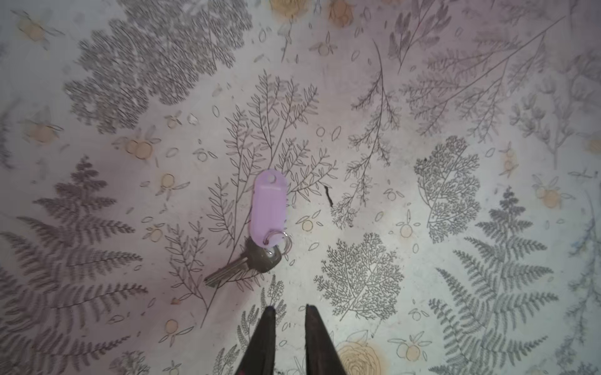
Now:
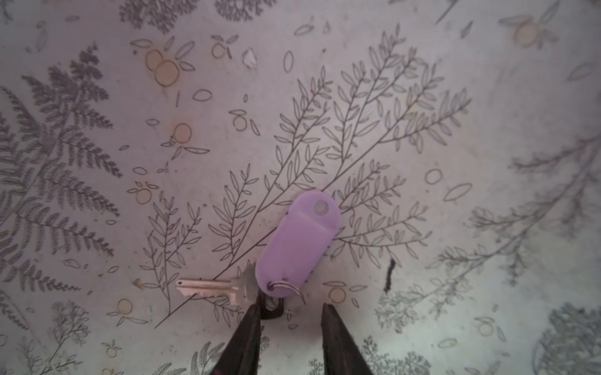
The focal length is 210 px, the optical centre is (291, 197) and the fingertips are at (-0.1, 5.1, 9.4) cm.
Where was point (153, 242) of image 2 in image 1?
[175, 263]
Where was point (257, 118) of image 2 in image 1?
[211, 149]
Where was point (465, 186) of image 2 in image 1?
[338, 128]
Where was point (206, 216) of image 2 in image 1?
[205, 224]
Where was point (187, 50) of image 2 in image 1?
[151, 131]
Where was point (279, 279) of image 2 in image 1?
[268, 233]
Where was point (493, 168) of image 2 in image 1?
[345, 113]
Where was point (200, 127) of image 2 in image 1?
[178, 171]
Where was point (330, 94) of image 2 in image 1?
[246, 117]
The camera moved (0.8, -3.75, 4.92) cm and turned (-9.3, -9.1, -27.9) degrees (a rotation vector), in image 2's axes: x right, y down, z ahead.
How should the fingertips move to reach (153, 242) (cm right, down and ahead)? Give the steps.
Same point in image 1: (175, 263)
Lens distortion: small
Without the rotation = (175, 263) rotated by (9.3, 9.1, 27.9) degrees = (208, 177)
Shift in y = 177 - 242 = -65 px
Pixels from centre = 177 - 197 = -20 px
Depth = (focal length * move down - pixels from centre * move ahead) / shift = (210 * (-3.75) - (-20) * 4.92) / (-65) = (-787.5 - (-98.4)) / (-65) = -689.1 / (-65) = 10.6 cm
Right of the camera ~ -6.9 cm
Down from the camera ~ 2.1 cm
From the fingertips = (right, down, depth) - fingertips = (-6.9, 2.1, 10.6) - (-0.1, 5.1, 9.4) = (-6.8, -3.0, 1.2) cm
Between the fingers? no
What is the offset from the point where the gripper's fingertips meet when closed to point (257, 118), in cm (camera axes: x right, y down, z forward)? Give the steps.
Same point in image 1: (211, 149)
Lens distortion: small
Without the rotation = (211, 149) rotated by (9.3, 9.1, 27.9) degrees = (283, 90)
Shift in y = 90 - 118 = -28 px
Pixels from centre = 90 - 197 = -107 px
Depth = (focal length * move down - pixels from centre * move ahead) / shift = (210 * (-3.75) - (-107) * 4.92) / (-28) = (-787.5 - (-526.44)) / (-28) = -261.06 / (-28) = 9.3 cm
Right of the camera ~ -1.5 cm
Down from the camera ~ -3.3 cm
From the fingertips = (right, down, depth) - fingertips = (-1.5, -3.3, 9.3) - (-0.1, 5.1, 9.4) = (-1.4, -8.4, -0.1) cm
Between the fingers? no
